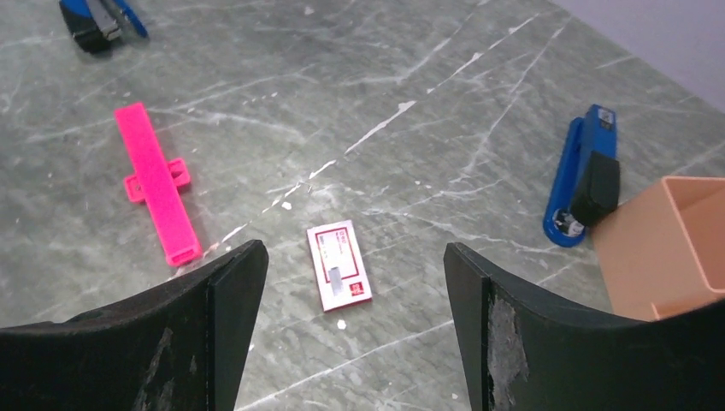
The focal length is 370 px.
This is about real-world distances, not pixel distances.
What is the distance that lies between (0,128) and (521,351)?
46.5 centimetres

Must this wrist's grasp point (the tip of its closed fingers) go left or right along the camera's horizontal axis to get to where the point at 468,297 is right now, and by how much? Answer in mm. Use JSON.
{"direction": "right", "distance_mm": 36}

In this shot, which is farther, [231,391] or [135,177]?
[135,177]

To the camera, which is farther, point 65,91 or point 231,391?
point 65,91

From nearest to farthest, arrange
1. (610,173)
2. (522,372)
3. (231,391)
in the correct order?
(522,372) < (231,391) < (610,173)

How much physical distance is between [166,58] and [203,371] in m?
0.397

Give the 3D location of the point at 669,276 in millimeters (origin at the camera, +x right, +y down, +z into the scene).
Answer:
(210, 51, 256)

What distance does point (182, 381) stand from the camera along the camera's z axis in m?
0.083

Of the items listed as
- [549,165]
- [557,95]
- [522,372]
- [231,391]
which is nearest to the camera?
[522,372]

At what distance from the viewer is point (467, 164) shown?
14.30 inches

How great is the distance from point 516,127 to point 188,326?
0.378 m

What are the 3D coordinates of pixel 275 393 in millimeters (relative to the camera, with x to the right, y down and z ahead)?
(-66, 134, 262)

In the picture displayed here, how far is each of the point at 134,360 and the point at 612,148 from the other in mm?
377

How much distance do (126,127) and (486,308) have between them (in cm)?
34.5

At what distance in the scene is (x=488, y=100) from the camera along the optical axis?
1.321 ft

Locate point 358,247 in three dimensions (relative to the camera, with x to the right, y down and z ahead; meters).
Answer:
(-0.009, 0.037, 0.315)

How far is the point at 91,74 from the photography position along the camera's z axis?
37.4 cm

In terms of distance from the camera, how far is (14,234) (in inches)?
11.65

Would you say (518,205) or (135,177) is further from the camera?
(518,205)

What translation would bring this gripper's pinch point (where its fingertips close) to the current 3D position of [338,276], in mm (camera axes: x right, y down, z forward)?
(-18, 39, 143)

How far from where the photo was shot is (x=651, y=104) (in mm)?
422

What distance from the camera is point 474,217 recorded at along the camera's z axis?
13.30 inches

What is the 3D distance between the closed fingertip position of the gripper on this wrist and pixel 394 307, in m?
0.162

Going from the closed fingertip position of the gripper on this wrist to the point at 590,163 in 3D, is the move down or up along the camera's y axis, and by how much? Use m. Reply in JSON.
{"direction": "up", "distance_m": 0.053}

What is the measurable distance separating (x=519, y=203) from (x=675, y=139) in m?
0.213

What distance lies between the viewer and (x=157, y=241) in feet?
0.995

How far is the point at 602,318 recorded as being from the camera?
64 mm
